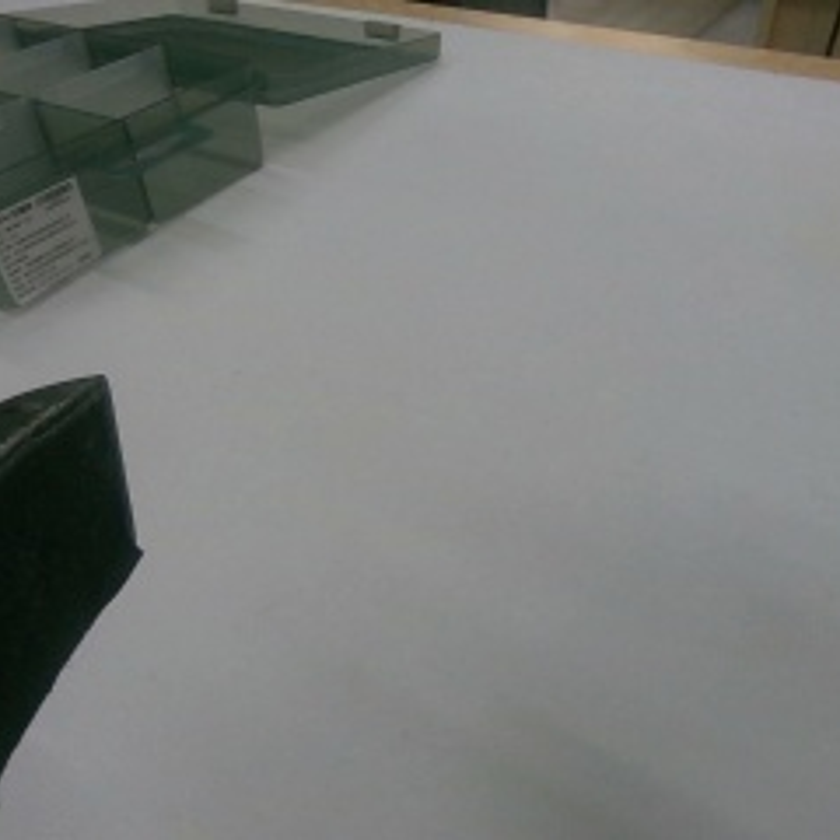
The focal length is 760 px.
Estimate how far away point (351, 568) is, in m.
0.167
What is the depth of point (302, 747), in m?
0.138
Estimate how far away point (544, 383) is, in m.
0.210
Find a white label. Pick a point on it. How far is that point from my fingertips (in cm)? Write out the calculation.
Where the fingertips would meet: at (510, 464), depth ≈ 11.2 cm
White label: at (36, 232), depth ≈ 23.4 cm
Ahead = object depth - fingertip depth = 23.4 - 11.2 = 12.2 cm
Right of the fingertips ≈ -13.7 cm
Down from the fingertips ≈ -6.4 cm
Straight-line distance = √(ahead² + right² + down²) = √(12.2² + (-13.7)² + (-6.4)²) = 19.4 cm
